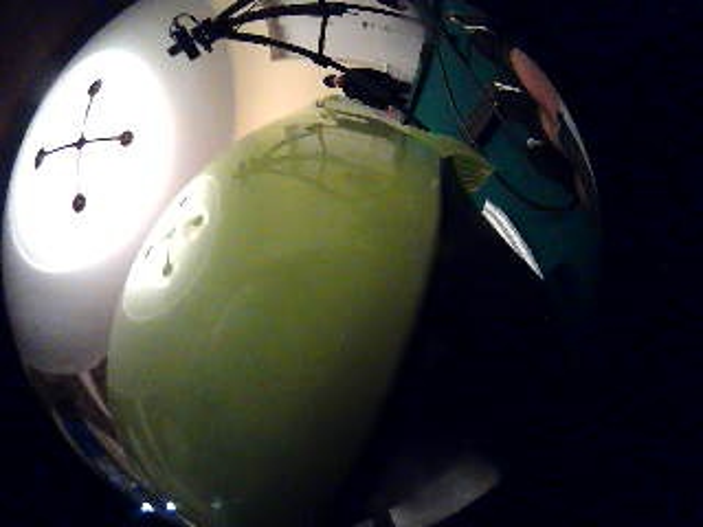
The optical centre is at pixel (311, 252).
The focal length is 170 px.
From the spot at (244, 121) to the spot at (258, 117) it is 0.3 metres.
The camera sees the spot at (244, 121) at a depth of 2.8 metres.
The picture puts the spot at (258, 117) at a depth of 2.7 metres.
